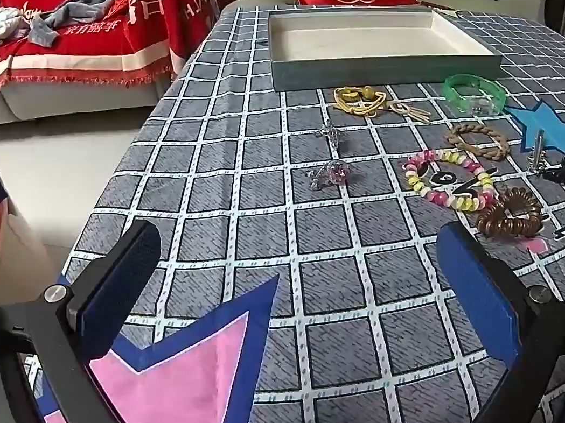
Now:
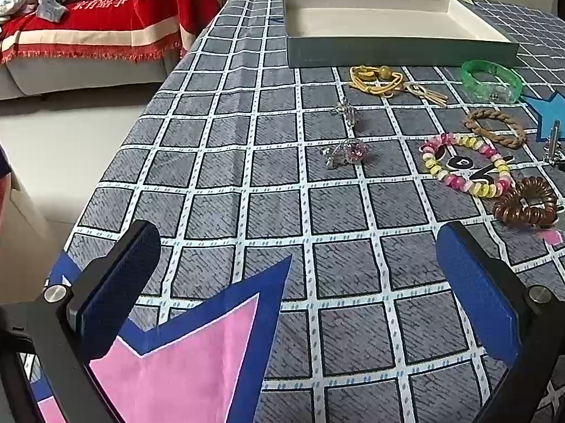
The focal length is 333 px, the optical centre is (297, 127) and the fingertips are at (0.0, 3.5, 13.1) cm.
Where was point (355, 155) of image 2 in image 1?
[339, 175]
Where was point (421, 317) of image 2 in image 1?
[406, 329]
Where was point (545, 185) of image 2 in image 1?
[529, 195]
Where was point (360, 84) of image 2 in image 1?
[344, 105]
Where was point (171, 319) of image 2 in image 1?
[165, 337]
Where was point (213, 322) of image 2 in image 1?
[205, 339]
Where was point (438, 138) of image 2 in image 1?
[420, 154]
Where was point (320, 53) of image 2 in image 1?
[304, 76]
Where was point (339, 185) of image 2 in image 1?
[324, 206]
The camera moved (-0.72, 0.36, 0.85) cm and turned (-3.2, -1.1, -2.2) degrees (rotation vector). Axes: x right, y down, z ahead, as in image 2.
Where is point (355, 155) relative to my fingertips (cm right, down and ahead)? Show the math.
Match in image 1: (339, 175)
Lens distortion: too large to triangulate
Depth ≈ 23.4 cm
Right of the camera = (x − centre x) × depth / focal length = (355 − 297) × 23.4 / 333 = 4.1 cm
Down from the camera = (y − centre y) × depth / focal length = (155 − 127) × 23.4 / 333 = 2.0 cm
Offset = (right, down, depth) − fingertips = (4.1, 2.0, 23.4) − (0.0, 3.5, 13.1) = (4.1, -1.5, 10.3) cm
Between the fingers? no
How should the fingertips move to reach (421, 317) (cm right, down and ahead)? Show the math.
Match in image 1: (406, 329)
Lens distortion: too large to triangulate
Depth ≈ 14.1 cm
Right of the camera ≈ 6.3 cm
Down from the camera ≈ 9.7 cm
Offset = (right, down, depth) − fingertips = (6.3, 9.7, 14.1) − (0.0, 3.5, 13.1) = (6.3, 6.2, 1.0) cm
Between the fingers? no
